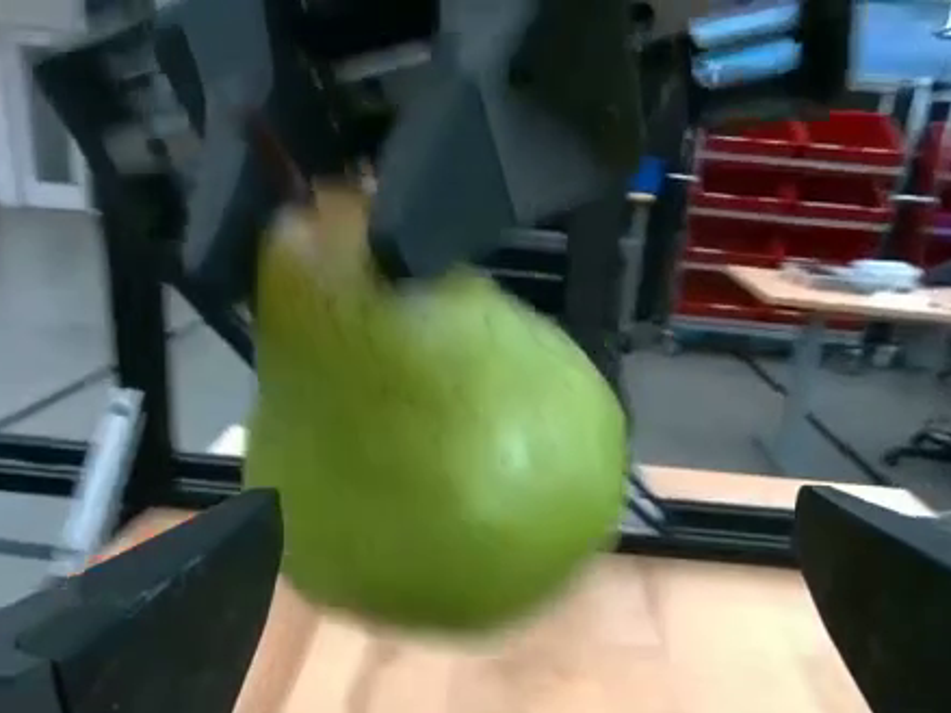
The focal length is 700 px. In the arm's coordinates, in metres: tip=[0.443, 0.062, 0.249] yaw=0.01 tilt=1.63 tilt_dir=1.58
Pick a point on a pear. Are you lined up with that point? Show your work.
Pear: at (434, 443)
Spot straight below the gripper: (536, 512)
Error right in the picture ≈ -0.016 m
Error up in the picture ≈ 0.003 m
Picture right, in the arm's axes = (cos(yaw), sin(yaw)) = (cos(0.01), sin(0.01)) = (1.000, 0.010)
Picture up, in the arm's axes = (-sin(yaw), cos(yaw)) = (-0.010, 1.000)
Move = error right · picture right + error up · picture up = -0.016 · (1.000, 0.010) + 0.003 · (-0.010, 1.000) = (-0.016, 0.003) m
New position = tip + move = (0.443, 0.062) + (-0.016, 0.003) = (0.427, 0.065) m
Distance to move = √((-0.016)² + 0.003²) = 0.016 m
Lined up (within 0.02 m)? 0.016 < 0.02, so yes
